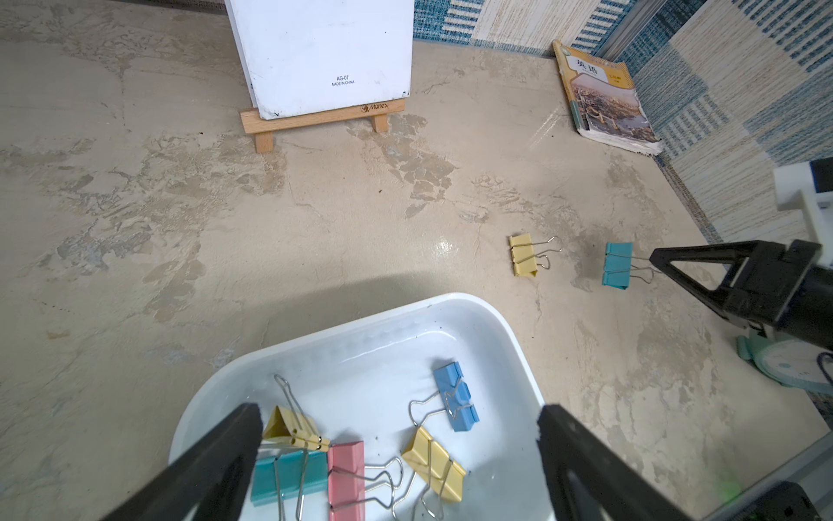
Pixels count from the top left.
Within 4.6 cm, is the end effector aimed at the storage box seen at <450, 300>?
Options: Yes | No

No

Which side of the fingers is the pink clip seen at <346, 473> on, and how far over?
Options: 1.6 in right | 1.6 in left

1.6 in left

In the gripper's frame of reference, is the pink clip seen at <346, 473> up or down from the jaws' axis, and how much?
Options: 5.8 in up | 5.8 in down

5.8 in down

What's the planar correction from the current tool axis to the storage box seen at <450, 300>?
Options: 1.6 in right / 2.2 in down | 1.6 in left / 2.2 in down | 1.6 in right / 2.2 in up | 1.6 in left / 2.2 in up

1.6 in right / 2.2 in down

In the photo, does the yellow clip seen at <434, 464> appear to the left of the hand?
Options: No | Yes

No

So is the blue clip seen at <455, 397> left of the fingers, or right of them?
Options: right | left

right

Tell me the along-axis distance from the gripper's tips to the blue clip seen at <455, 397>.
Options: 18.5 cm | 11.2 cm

11.2 cm

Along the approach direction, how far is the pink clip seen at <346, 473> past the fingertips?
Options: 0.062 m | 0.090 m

0.062 m

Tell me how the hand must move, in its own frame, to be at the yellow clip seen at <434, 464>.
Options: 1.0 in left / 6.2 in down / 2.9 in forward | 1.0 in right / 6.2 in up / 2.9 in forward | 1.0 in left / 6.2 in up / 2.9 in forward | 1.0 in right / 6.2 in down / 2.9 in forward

1.0 in right / 6.2 in down / 2.9 in forward

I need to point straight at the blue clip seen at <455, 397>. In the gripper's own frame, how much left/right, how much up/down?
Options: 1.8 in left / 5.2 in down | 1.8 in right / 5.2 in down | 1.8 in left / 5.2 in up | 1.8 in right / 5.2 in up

1.8 in right / 5.2 in down

